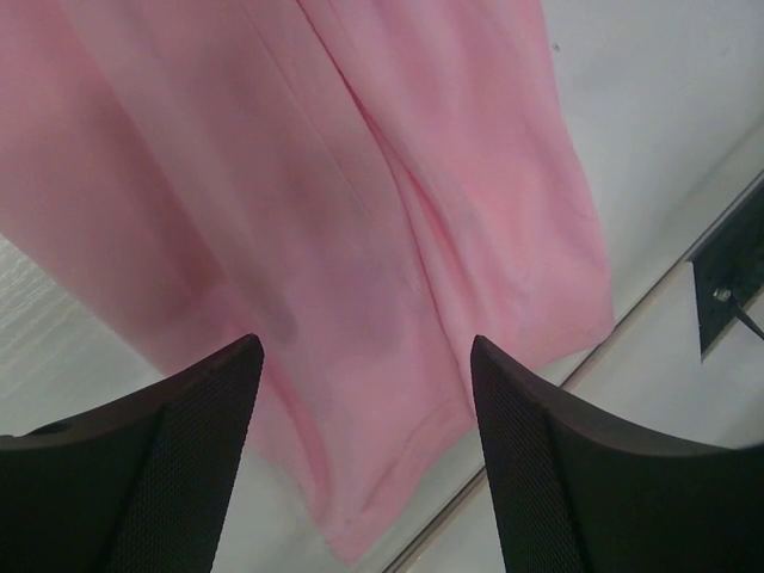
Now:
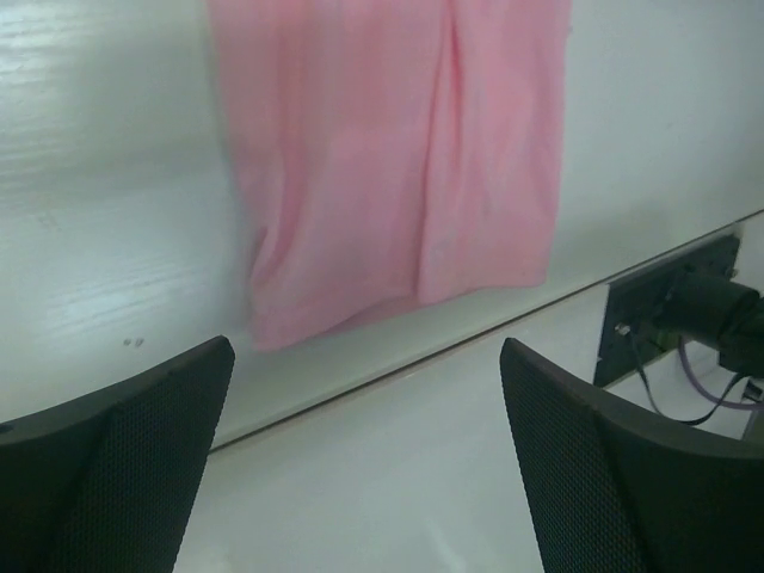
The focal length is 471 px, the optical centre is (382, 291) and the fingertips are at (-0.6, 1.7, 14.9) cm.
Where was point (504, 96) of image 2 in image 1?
[499, 186]
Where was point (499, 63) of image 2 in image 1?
[480, 159]
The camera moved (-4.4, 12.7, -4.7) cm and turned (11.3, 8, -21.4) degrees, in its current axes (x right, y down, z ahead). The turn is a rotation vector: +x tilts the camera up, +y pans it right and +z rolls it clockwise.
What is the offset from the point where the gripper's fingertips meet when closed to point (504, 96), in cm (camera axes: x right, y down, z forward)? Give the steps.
Same point in image 1: (499, 186)
Lens distortion: small
Without the rotation = (499, 186) rotated by (-11.3, -8, 21.4) degrees = (443, 316)
Shift in y = 316 - 96 = 220 px
Pixels from centre = 316 - 291 = 25 px
Depth = (focal length * move down - pixels from centre * move ahead) / shift = (471 * 12.7 - 25 * (-4.7)) / 220 = (5981.7 - (-117.5)) / 220 = 6099.2 / 220 = 27.7 cm
Right of the camera: about 7.3 cm
Down from the camera: about -11.6 cm
Offset = (right, down, depth) - fingertips = (7.3, -11.6, 27.7) - (-0.6, 1.7, 14.9) = (7.9, -13.3, 12.8) cm
Between the fingers? no
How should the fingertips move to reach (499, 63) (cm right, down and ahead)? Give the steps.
Same point in image 1: (480, 159)
Lens distortion: small
Without the rotation = (480, 159) rotated by (-11.3, -8, 21.4) degrees = (435, 285)
Shift in y = 285 - 63 = 222 px
Pixels from centre = 285 - 291 = -6 px
Depth = (focal length * move down - pixels from centre * move ahead) / shift = (471 * 12.7 - (-6) * (-4.7)) / 222 = (5981.7 - 28.2) / 222 = 5953.5 / 222 = 26.8 cm
Right of the camera: about 6.8 cm
Down from the camera: about -13.1 cm
Offset = (right, down, depth) - fingertips = (6.8, -13.1, 26.8) - (-0.6, 1.7, 14.9) = (7.4, -14.8, 11.9) cm
Between the fingers? no
